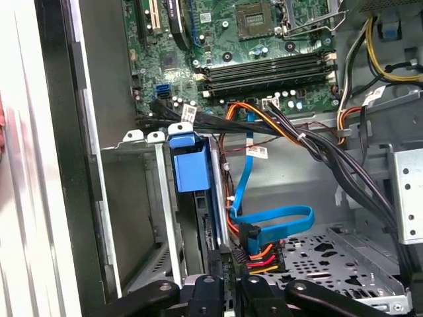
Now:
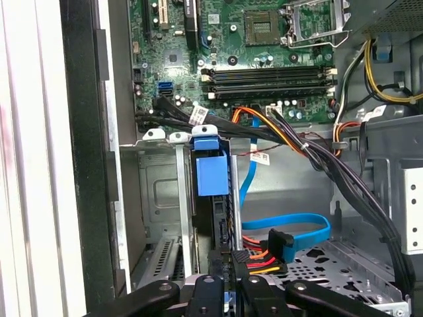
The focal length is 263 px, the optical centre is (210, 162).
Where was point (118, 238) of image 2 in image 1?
[104, 234]
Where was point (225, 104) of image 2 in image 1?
[222, 101]
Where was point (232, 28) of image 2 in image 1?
[224, 25]
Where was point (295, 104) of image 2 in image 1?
[293, 94]
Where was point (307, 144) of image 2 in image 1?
[303, 134]
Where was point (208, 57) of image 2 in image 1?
[203, 56]
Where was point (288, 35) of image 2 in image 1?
[282, 25]
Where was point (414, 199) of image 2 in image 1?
[407, 184]
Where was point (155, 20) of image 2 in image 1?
[148, 26]
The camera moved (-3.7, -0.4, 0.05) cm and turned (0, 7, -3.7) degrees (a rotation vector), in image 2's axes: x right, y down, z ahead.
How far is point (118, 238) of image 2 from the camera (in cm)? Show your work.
Same point in image 1: (104, 234)
Lens distortion: small
With the camera's turn undone = (104, 234) rotated by (0, -7, 3.7) degrees = (60, 230)
Shift in x = 60 - 118 = -58 px
Pixels from centre = 60 - 210 = -150 px
Depth = (focal length * move right - pixels from centre * move ahead) / shift = (263 * (-3.7) - (-150) * 0.05) / (-58) = (-973.1 - (-7.5)) / (-58) = -965.6 / (-58) = 16.6 cm
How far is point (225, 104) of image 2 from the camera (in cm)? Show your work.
Same point in image 1: (222, 101)
Lens distortion: small
With the camera's turn undone = (222, 101) rotated by (0, -7, 3.7) degrees = (194, 101)
Shift in x = 194 - 225 = -31 px
Pixels from centre = 194 - 210 = -16 px
Depth = (focal length * move right - pixels from centre * move ahead) / shift = (263 * (-3.7) - (-16) * 0.05) / (-31) = (-973.1 - (-0.8)) / (-31) = -972.3 / (-31) = 31.4 cm
